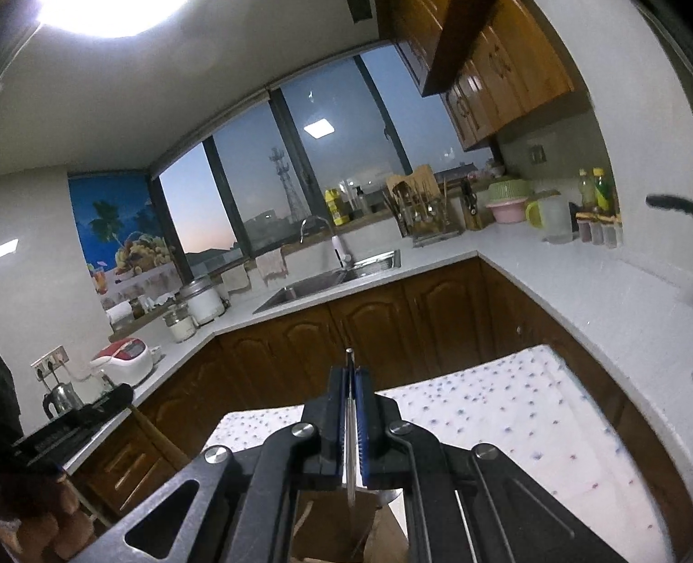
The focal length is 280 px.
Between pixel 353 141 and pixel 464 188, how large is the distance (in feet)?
2.714

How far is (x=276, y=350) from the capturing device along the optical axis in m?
1.398

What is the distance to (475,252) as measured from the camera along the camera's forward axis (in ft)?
3.553

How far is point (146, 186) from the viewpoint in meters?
1.925

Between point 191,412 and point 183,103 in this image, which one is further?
point 183,103

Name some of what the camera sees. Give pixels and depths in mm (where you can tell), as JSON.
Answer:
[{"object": "thin metal chopstick", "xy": [350, 444]}, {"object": "L-shaped white counter", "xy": [544, 280], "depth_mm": 582}, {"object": "kettle", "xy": [62, 396]}, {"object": "rice cooker", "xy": [124, 355], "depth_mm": 914}]

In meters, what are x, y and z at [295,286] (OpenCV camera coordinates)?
(-0.319, 0.031, 1.743)

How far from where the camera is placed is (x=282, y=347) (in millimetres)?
1385

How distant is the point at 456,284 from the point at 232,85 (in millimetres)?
1886

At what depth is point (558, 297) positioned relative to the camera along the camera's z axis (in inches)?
19.23

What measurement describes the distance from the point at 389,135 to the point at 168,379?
6.216ft

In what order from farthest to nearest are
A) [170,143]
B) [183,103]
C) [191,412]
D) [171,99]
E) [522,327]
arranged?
[170,143] > [183,103] > [171,99] > [191,412] > [522,327]

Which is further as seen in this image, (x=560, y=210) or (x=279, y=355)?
(x=279, y=355)

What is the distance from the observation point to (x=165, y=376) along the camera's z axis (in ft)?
3.363

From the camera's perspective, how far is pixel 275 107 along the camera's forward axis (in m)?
1.737

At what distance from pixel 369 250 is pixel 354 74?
1295 millimetres

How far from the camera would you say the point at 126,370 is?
902 millimetres

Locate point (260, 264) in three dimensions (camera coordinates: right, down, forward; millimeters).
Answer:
(-582, -121, 1855)
